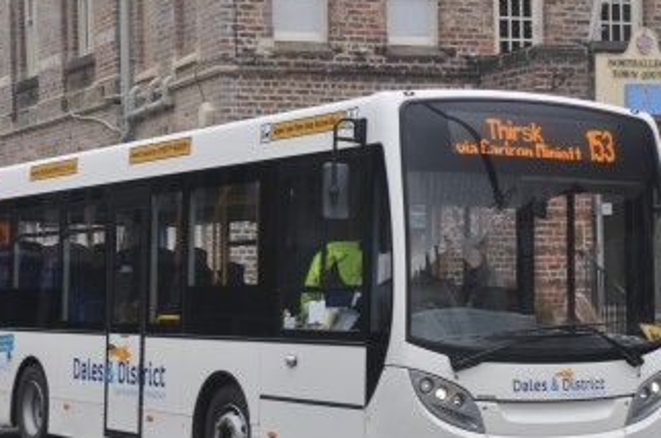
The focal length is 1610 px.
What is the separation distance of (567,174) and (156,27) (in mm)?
16447

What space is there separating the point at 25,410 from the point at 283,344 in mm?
5706

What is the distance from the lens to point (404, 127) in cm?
1140

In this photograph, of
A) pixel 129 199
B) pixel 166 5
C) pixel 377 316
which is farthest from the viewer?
pixel 166 5

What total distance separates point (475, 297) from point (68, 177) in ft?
20.7

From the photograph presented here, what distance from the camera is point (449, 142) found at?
38.0 feet

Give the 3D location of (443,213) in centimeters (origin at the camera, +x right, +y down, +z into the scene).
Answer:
(80, -4, 1141)

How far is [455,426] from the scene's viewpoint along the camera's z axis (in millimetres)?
11143

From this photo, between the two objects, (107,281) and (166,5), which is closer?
(107,281)

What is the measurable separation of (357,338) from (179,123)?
1517 centimetres

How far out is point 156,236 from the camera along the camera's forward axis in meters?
14.5

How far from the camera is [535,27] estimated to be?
26.6 metres

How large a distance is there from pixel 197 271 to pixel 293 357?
6.10 feet

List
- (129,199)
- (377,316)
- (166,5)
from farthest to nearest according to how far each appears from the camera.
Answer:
(166,5), (129,199), (377,316)

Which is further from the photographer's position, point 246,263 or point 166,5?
point 166,5

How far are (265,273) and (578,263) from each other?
2.47m

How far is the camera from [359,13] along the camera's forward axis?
25.3m

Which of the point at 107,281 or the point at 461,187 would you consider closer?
the point at 461,187

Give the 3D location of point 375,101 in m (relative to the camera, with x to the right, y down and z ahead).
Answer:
(0.32, -0.84, 11.50)

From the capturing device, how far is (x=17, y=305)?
1736 centimetres

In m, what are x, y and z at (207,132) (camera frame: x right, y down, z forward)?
(-1.05, -0.74, 13.73)

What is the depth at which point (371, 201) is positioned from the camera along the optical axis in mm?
11446

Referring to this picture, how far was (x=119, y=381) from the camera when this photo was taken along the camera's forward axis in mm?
14972
